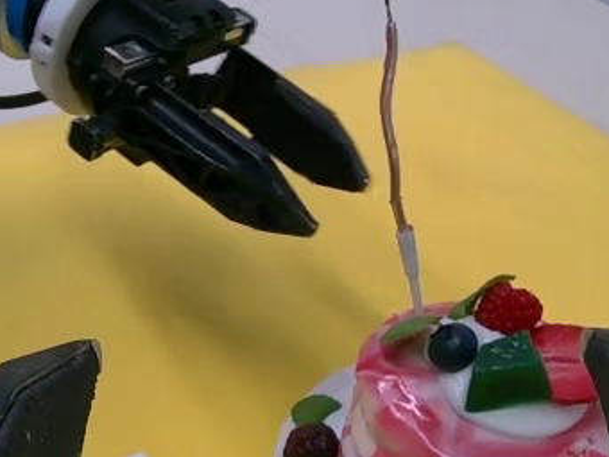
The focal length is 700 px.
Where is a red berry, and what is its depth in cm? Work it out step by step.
Location: (509, 309)
Endpoints: (481, 299), (540, 321)
Apparent size = √((540 − 481)² + (321 − 299)²) = 63 px
Actual size ≈ 1.8 cm
Depth = focal length × actual size / apparent size = 700 × 1.8 / 63 = 20.0 cm
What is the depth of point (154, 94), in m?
0.24
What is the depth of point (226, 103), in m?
0.28
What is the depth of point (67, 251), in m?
0.35
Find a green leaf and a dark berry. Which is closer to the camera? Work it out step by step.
Green leaf: at (310, 411), depth ≈ 26.6 cm
Dark berry: at (454, 344), depth ≈ 20.5 cm
Depths: 20.5 < 26.6
Closer to the camera: dark berry
